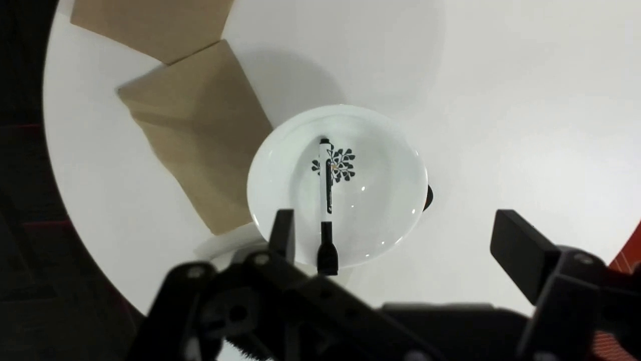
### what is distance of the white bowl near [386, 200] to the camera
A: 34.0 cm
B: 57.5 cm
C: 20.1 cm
A: 34.0 cm

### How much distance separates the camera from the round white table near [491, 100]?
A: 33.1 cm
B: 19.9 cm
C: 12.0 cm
A: 33.1 cm

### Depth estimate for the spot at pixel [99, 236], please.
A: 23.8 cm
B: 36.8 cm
B: 36.8 cm

